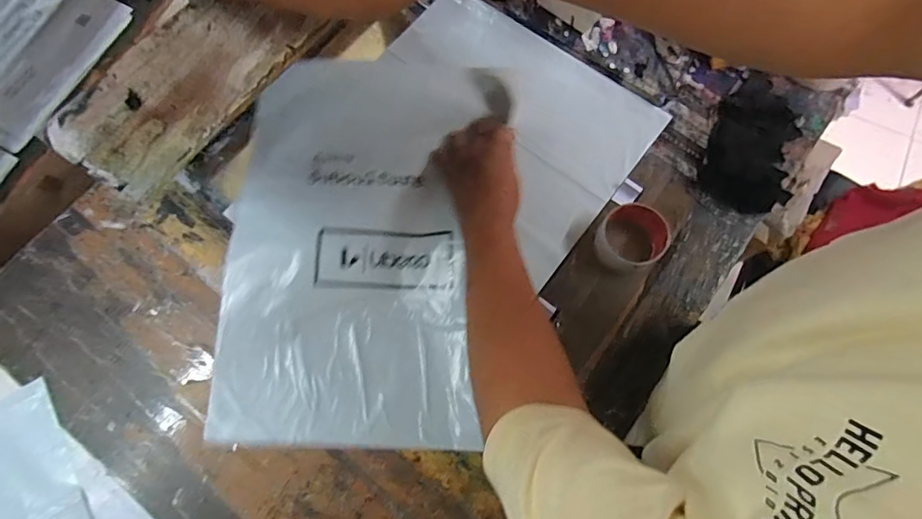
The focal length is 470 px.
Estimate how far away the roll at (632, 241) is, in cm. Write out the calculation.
Edges: (594, 237), (671, 237)
Real size ≈ 9.8 cm
Size in the image = 671 - 594 = 77 px
Distance = focal length × real size / size in the image = 470 × 9.8 / 77 = 59.8 cm
